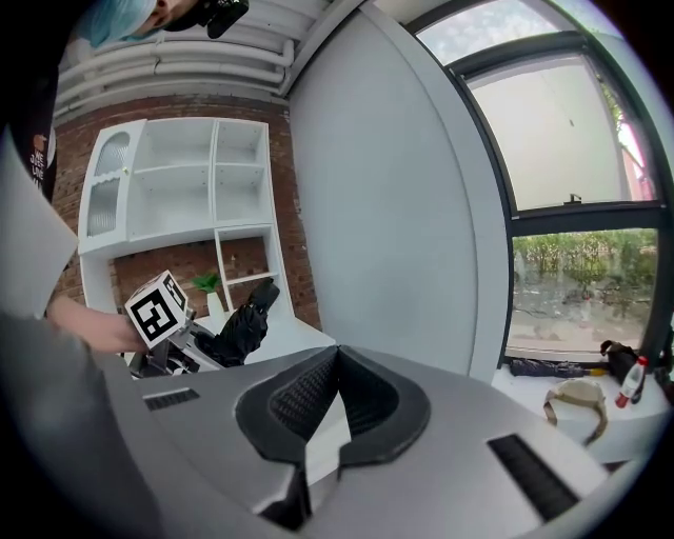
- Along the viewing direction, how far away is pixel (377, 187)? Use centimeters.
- Maybe 63.8 cm.
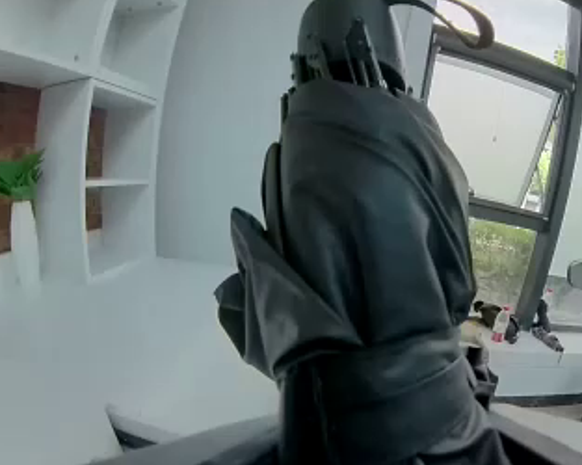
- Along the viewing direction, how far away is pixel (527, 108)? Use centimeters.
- Maybe 118.2 cm.
